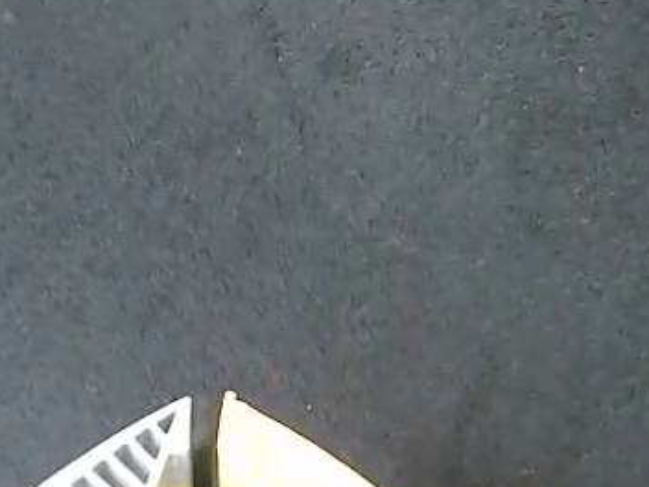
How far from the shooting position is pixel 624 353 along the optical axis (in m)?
0.18

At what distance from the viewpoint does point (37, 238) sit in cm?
19.5

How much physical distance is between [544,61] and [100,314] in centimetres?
11.6

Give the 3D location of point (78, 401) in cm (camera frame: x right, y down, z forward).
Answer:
(-5.5, 3.5, 18.3)

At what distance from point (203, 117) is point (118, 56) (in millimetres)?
28

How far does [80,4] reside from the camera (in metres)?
0.21

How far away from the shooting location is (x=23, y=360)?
18.7cm

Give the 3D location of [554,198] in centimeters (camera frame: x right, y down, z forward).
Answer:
(4.9, -1.0, 18.9)

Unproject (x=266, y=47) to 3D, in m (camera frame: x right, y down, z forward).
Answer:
(-0.014, -0.047, 0.205)

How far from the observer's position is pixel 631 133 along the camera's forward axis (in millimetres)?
192

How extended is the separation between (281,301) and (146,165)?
0.154 ft

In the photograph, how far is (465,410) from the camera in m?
0.18

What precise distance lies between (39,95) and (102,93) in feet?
0.05

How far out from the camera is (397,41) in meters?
0.20

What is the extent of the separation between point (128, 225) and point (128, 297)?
0.02 metres

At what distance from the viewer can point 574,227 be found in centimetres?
18.7

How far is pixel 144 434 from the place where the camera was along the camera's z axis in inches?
4.59

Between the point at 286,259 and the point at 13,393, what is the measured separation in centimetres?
7.0
